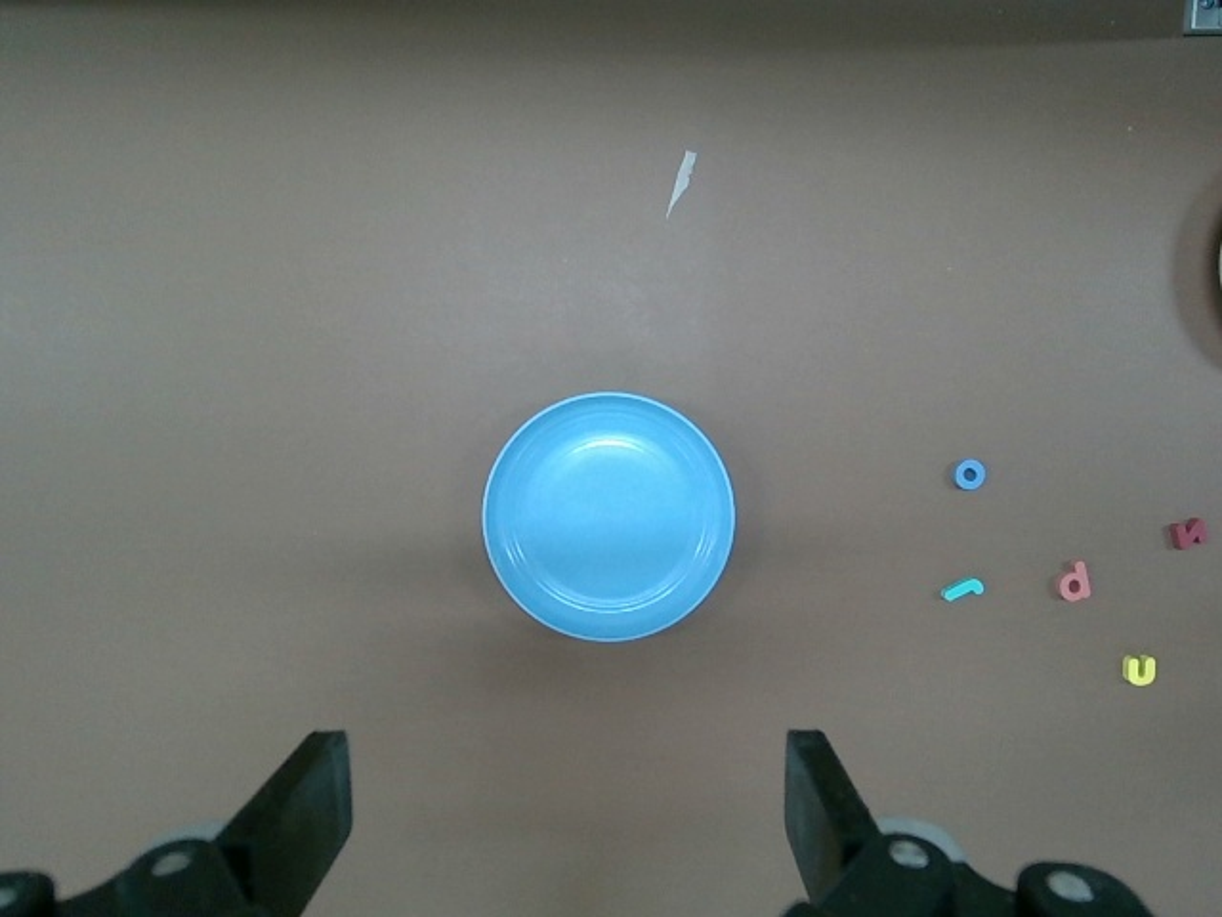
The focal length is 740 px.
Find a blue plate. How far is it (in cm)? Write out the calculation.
Pixel: (608, 497)
Edges: (484, 517), (734, 517)
Apparent size = 734 − 484 = 250 px
Real size ≈ 19.6 cm
Depth = focal length × real size / apparent size = 740 × 19.6 / 250 = 58.0 cm
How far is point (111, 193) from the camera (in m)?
0.568
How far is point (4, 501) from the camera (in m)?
0.590
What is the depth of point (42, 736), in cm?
61.0
